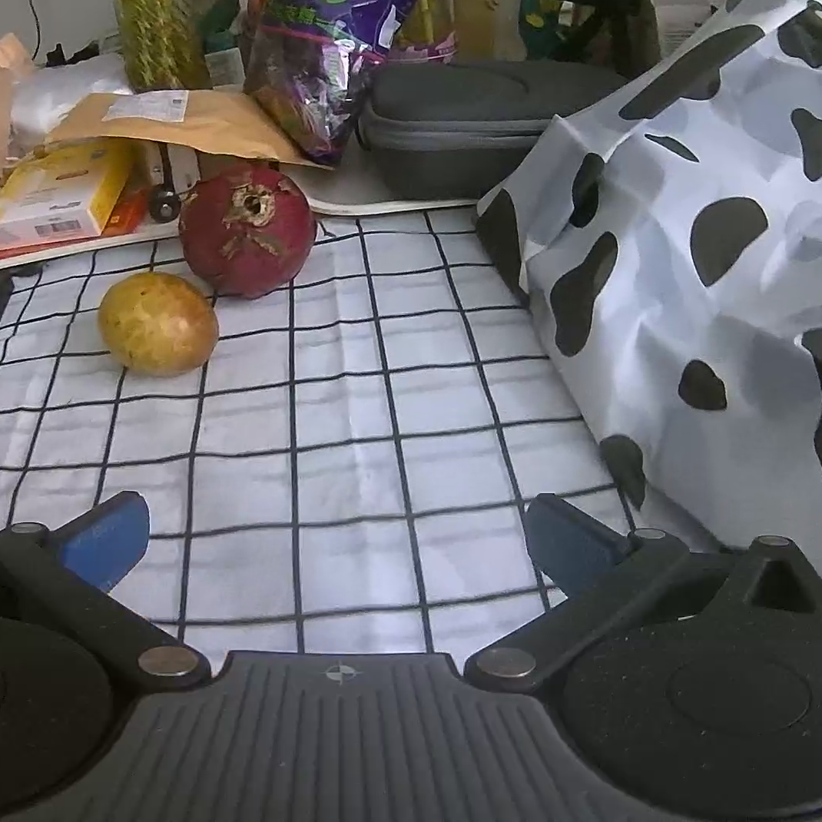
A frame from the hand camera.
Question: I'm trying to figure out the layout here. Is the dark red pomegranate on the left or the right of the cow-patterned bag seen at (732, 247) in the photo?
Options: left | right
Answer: left

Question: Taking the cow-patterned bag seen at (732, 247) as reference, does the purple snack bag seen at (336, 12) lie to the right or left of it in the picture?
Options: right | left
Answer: left

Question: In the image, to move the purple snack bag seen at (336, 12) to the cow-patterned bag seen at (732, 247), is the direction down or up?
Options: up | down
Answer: down

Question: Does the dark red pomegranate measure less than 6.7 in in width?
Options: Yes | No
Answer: Yes

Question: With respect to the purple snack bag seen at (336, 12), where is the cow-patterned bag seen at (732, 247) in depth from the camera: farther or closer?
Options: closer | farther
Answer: closer

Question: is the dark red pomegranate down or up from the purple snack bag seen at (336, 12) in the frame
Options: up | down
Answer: down

